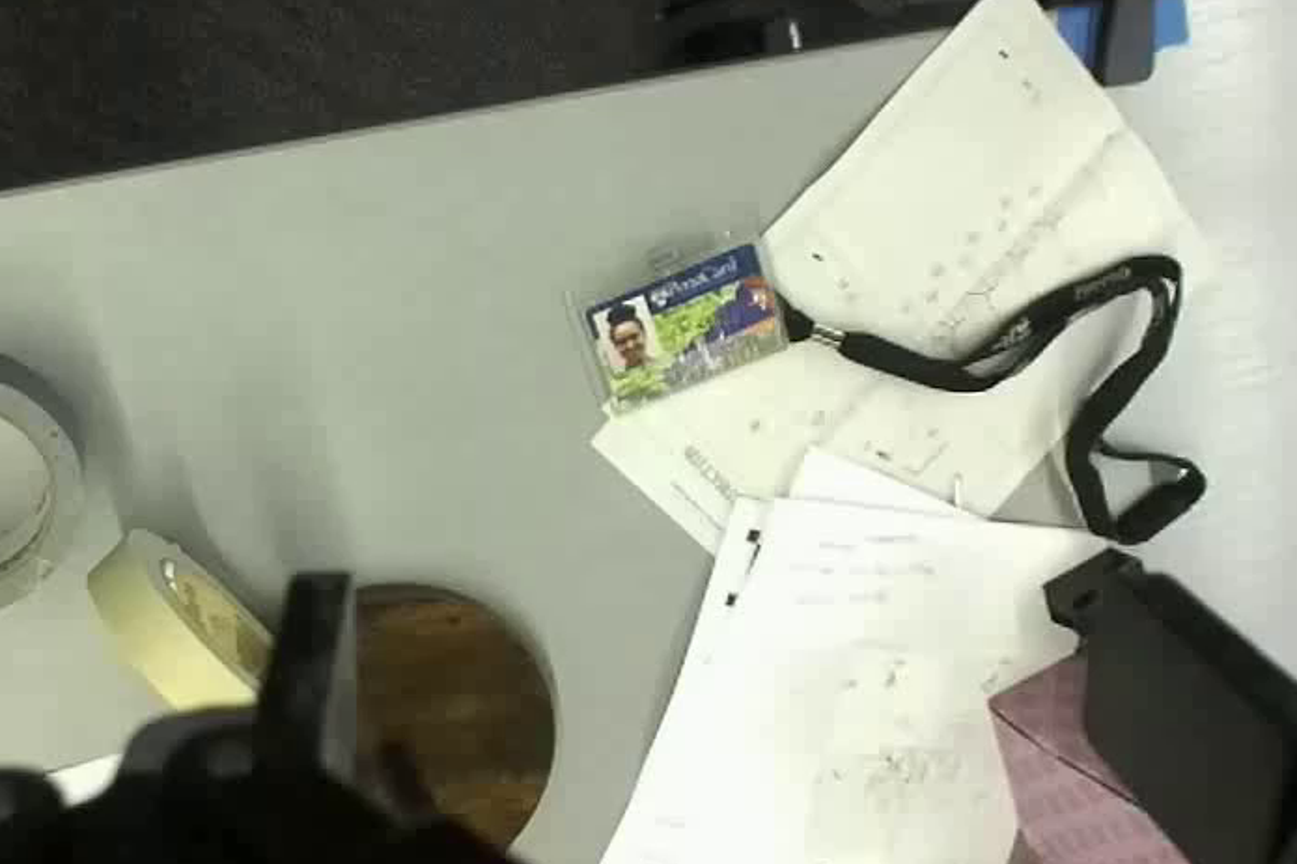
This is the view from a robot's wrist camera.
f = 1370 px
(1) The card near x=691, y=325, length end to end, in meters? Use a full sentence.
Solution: The estimate for the length of the card near x=691, y=325 is 0.088m.
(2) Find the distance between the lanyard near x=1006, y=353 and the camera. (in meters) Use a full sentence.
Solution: The distance from the camera to the lanyard near x=1006, y=353 comes out to 0.684m.
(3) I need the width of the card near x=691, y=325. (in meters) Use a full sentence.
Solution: The physical width of the card near x=691, y=325 comes out to 0.053m.
